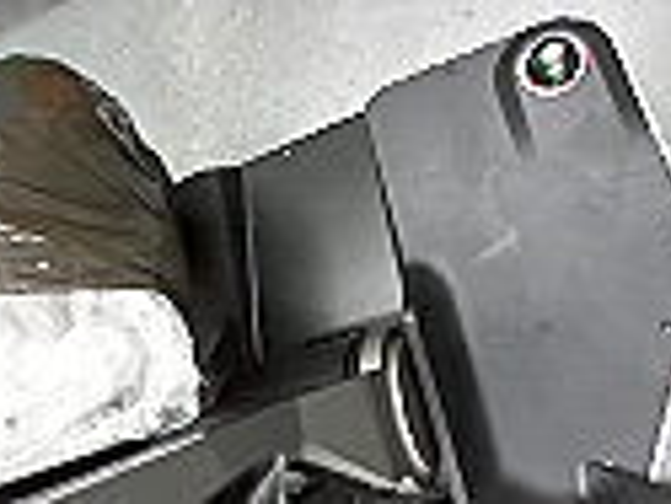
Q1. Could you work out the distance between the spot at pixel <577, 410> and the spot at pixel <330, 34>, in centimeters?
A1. 71.1 cm

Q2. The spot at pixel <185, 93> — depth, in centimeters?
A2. 95.6 cm

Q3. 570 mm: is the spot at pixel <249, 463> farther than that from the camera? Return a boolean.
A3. false

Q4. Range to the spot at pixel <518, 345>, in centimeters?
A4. 37.6 cm

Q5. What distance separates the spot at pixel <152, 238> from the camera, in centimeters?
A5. 38.5 cm

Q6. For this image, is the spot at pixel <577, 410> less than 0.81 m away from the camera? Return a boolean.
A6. true

